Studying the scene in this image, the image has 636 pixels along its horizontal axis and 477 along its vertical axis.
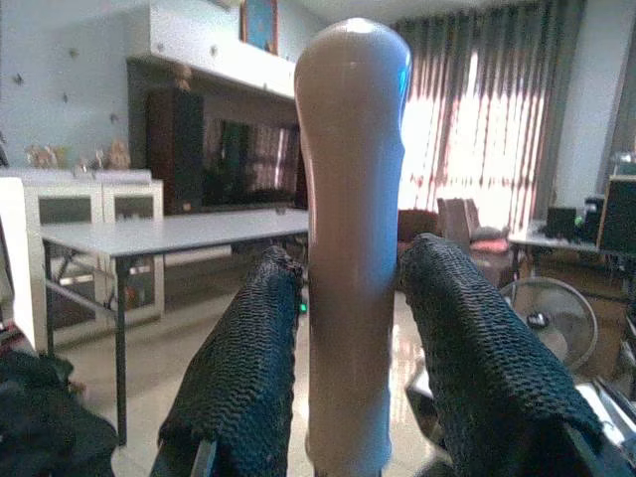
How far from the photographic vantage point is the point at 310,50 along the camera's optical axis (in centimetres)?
8.8

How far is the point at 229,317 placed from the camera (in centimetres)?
7.3

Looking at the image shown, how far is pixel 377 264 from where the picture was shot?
0.09m

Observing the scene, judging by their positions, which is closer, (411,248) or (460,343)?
(460,343)

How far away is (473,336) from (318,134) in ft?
0.17

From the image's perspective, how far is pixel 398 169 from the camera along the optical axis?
0.301 ft

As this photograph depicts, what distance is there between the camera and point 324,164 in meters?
0.09

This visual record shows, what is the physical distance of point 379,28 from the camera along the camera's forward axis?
8.8 centimetres

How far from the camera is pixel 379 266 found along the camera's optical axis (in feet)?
0.30

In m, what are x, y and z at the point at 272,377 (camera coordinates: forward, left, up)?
(0.061, 0.007, -0.021)

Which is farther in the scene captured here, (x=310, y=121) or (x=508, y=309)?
(x=310, y=121)

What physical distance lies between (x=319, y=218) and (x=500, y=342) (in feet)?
0.16

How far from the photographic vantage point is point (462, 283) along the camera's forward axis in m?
0.07

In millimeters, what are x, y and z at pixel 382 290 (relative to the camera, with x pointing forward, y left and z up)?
(93, -14, -13)

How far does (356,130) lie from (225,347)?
0.05 meters

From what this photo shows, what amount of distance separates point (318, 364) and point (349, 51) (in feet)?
0.24

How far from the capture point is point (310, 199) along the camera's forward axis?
10.1 centimetres

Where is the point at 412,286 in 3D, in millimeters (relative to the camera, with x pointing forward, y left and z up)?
(88, -20, -11)

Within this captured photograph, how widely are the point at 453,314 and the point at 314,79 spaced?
56mm

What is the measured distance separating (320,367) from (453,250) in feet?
0.14

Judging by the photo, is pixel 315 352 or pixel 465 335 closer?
pixel 465 335
